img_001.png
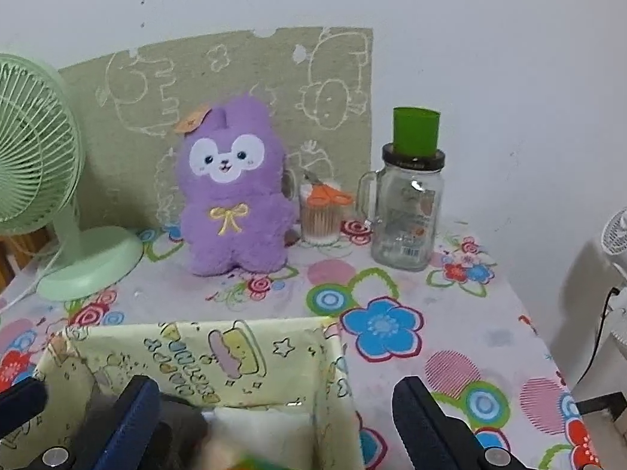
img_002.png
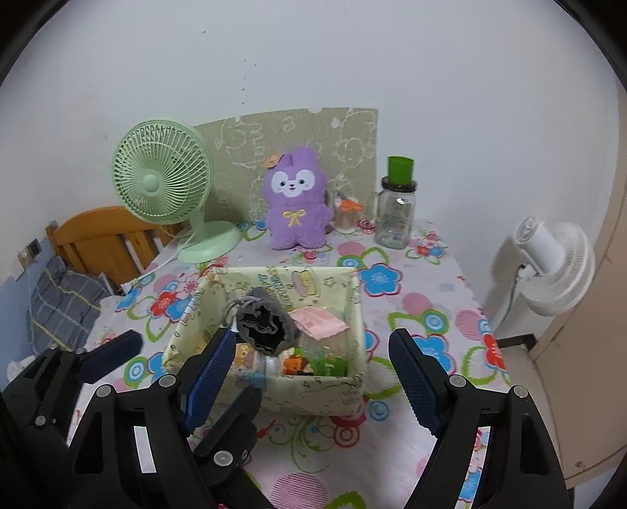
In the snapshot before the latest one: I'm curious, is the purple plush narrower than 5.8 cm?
nope

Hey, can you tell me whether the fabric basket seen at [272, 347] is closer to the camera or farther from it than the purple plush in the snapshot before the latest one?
closer

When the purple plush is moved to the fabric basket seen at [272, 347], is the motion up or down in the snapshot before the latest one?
down

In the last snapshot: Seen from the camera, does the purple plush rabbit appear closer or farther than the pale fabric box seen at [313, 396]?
farther

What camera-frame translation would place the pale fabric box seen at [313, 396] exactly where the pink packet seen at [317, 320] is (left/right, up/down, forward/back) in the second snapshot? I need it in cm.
0.5 right, 5.2 up and 7.2 forward

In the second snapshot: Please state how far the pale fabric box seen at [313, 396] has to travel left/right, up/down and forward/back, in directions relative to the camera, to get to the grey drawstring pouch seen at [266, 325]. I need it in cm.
4.8 left, 5.2 up and 5.1 forward

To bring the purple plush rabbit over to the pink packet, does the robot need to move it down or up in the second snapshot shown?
down

